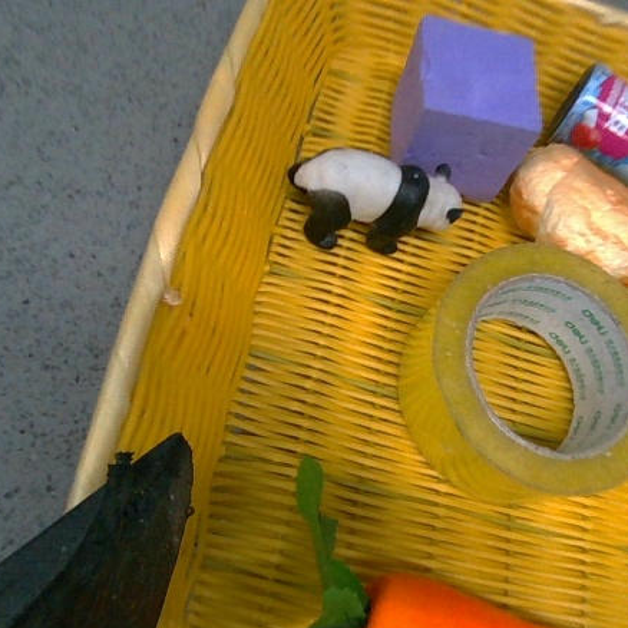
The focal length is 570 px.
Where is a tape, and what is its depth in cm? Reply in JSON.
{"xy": [546, 290], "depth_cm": 26.2}
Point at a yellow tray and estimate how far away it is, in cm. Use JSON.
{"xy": [260, 343], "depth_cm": 25.9}
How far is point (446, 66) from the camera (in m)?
0.260
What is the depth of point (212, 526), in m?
0.227
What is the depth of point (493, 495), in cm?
24.5
